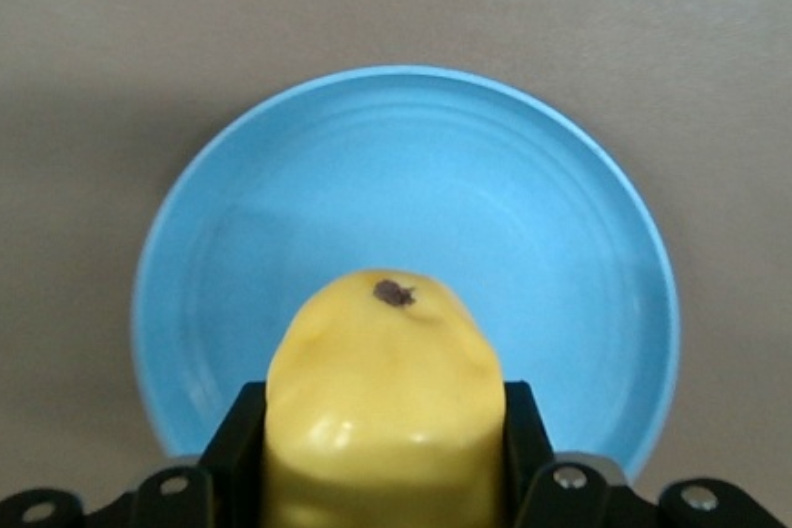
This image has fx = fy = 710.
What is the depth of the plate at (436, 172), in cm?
25.3
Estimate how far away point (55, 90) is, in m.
0.27
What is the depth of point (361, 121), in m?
0.26
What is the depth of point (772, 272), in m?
0.27
